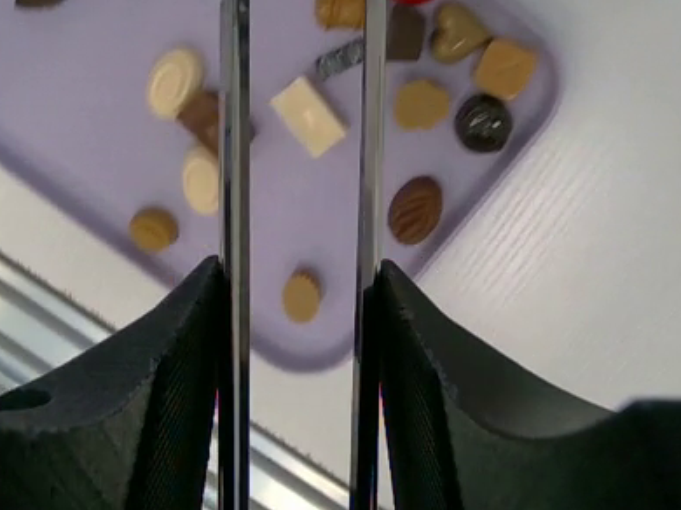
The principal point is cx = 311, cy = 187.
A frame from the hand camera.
How would the fingertips need to move, in inches along the camera axes x right, y up, z forward, to reach the tan disc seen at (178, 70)? Give x, y, z. (-2.5, 3.0, 7.4)
